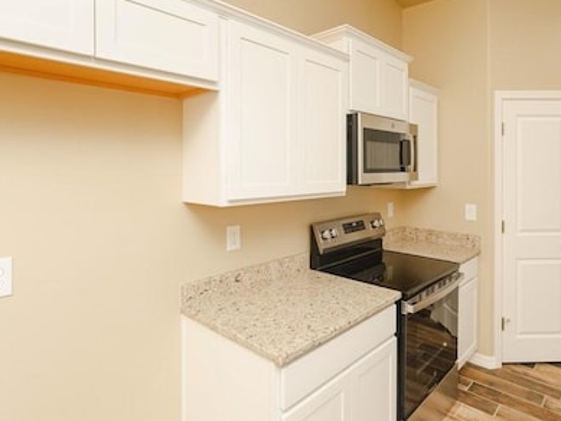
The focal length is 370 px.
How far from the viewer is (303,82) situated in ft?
5.85

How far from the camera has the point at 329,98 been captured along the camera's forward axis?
1.93 meters

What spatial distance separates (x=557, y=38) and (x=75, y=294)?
3676 mm

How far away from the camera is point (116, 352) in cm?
158

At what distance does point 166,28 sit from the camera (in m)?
1.31

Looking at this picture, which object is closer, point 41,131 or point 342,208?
point 41,131

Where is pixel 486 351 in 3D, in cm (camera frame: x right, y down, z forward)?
(168, 114, 294)

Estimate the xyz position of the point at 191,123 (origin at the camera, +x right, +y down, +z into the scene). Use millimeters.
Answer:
(-391, -392, 1671)

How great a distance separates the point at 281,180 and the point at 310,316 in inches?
24.2

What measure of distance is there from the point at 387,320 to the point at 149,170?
132cm

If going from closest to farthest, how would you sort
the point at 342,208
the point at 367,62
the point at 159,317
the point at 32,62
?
the point at 32,62
the point at 159,317
the point at 367,62
the point at 342,208

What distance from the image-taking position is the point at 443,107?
3091 millimetres

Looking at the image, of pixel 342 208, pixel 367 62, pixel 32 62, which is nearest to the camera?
pixel 32 62

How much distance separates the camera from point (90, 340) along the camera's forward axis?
4.96 ft

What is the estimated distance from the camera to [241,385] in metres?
1.48

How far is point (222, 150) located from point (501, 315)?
270 cm

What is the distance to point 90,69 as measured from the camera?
4.10 ft

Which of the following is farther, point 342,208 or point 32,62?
point 342,208

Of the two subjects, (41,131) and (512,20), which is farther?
(512,20)

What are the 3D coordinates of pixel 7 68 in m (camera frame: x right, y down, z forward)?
(-0.89, -0.47, 1.27)

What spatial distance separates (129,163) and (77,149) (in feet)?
0.65

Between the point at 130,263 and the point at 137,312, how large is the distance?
213 mm

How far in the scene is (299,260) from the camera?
7.59ft
